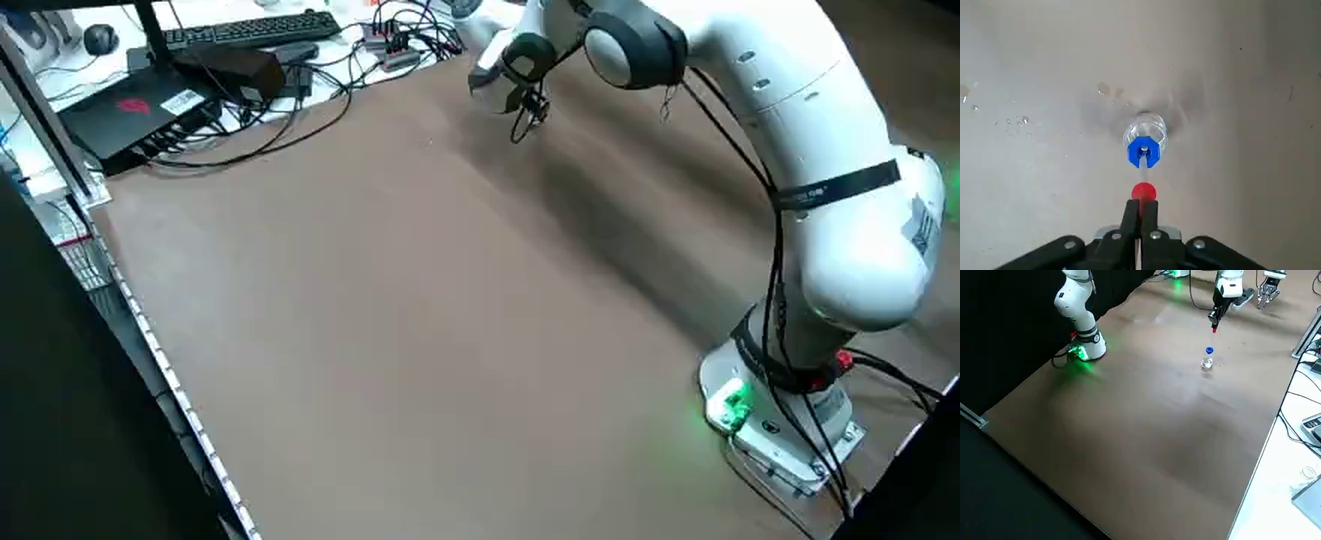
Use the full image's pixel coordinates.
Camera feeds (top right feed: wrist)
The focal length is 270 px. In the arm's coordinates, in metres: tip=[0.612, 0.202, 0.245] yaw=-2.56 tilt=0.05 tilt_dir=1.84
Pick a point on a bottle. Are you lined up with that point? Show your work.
Bottle: pixel (1144, 139)
Where the gripper would land: (1152, 150)
Offset right in the image ≈ -0.008 m
Offset up in the image ≈ 0.011 m
Image right, in the arm's axes = (cos(yaw), sin(yaw)) = (cos(-2.56), sin(-2.56)) = (-0.836, -0.549)
Image up, in the arm's axes = (-sin(yaw), cos(yaw)) = (0.549, -0.836)
Move = offset right × image right + offset up × image up = -0.008 × (-0.836, -0.549) + 0.011 × (0.549, -0.836) = (0.013, -0.005) m
Target = tip + move = (0.612, 0.202) + (0.013, -0.005) = (0.625, 0.197) m
Length of the move = √(0.013² + (-0.005)²) = 0.014 m
Lined up (within 0.02 m)? 0.014 < 0.02, so yes
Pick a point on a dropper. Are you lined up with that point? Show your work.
Dropper: pixel (1143, 192)
Where the gripper would land: (1152, 150)
Offset right in the image ≈ 0.000 m
Offset up in the image ≈ 0.009 m (measured in the arm's xy plane; from this camera angle, the point appears below the landing spot)
Image right, in the arm's axes = (cos(yaw), sin(yaw)) = (cos(-2.56), sin(-2.56)) = (-0.836, -0.549)
Image up, in the arm's axes = (-sin(yaw), cos(yaw)) = (0.549, -0.836)
Move = offset right × image right + offset up × image up = 0.000 × (-0.836, -0.549) + 0.009 × (0.549, -0.836) = (0.005, -0.008) m
Target = tip + move = (0.612, 0.202) + (0.005, -0.008) = (0.617, 0.194) m
Length of the move = √(0.005² + (-0.008)²) = 0.009 m
Lined up (within 0.02 m)? 0.009 < 0.02, so yes
